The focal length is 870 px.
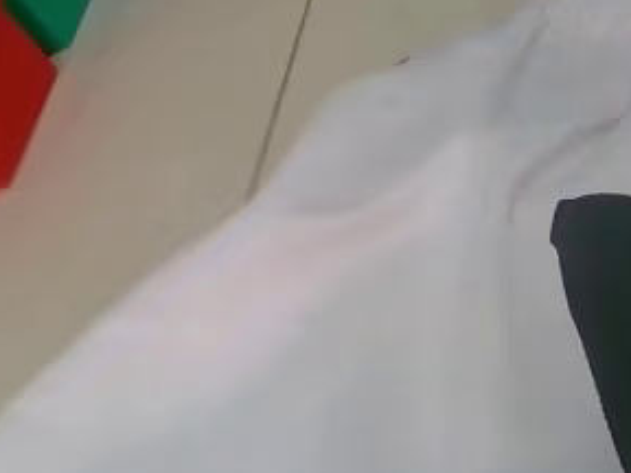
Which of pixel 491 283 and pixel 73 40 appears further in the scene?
pixel 73 40

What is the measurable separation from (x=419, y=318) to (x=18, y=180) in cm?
31.3

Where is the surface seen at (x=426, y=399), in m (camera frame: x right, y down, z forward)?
(0.030, 0.046, 0.256)

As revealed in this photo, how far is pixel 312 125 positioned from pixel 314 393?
90 millimetres

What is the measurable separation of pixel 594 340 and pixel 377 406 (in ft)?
0.56

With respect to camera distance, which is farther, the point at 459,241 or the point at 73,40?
the point at 73,40

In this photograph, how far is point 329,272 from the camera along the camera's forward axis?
0.29 meters

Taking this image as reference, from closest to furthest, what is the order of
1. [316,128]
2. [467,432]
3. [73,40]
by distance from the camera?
1. [467,432]
2. [316,128]
3. [73,40]

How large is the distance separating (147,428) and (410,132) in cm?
14.3

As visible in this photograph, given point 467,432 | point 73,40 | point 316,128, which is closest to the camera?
point 467,432

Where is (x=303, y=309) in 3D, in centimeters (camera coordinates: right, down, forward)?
(-0.5, 2.4, 29.6)

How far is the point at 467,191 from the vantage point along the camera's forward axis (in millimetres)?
280

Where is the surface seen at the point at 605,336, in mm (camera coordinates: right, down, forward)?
(30, 10, 96)

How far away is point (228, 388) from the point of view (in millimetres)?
306

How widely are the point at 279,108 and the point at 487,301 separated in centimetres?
17.2

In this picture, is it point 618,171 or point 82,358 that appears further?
point 82,358

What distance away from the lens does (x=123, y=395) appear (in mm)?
331

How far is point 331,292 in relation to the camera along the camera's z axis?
0.958 ft

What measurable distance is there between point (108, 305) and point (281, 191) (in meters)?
0.12

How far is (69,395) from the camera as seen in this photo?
346 millimetres

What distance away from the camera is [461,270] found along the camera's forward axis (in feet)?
0.88

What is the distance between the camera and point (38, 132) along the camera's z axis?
51.9 centimetres

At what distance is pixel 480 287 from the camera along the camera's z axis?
0.26m
